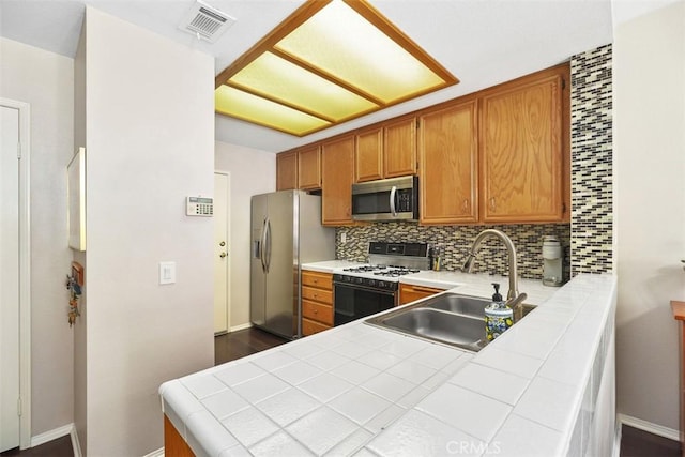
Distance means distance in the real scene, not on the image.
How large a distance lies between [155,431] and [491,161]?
290 centimetres

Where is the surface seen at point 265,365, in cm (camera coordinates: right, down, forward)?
(-22, 40, 87)

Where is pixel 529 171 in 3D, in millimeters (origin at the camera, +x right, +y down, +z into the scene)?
(1357, -412, 2188)

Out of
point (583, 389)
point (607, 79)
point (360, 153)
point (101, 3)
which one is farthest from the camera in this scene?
point (360, 153)

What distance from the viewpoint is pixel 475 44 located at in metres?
1.83

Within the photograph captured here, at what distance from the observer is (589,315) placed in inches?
38.1

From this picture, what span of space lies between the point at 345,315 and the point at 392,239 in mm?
1005

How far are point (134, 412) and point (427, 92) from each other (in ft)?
9.59

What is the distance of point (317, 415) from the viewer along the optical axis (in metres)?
0.63

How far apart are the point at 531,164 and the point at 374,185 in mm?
1424

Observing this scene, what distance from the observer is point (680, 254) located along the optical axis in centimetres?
187

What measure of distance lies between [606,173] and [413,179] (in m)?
1.39

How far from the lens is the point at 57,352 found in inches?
76.7

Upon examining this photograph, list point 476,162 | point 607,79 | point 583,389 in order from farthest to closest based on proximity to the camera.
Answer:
point 476,162 > point 607,79 > point 583,389

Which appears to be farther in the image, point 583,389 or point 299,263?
point 299,263

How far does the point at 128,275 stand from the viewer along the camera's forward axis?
1.66m

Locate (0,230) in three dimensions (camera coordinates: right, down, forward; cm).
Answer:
(-202, 1, 178)

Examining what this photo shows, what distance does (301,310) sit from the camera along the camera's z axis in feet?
11.5

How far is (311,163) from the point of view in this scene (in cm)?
385

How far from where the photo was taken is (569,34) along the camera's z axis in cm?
174

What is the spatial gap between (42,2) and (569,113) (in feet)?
10.1

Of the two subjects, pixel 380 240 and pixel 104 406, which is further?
pixel 380 240

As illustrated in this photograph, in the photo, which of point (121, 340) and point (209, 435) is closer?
point (209, 435)
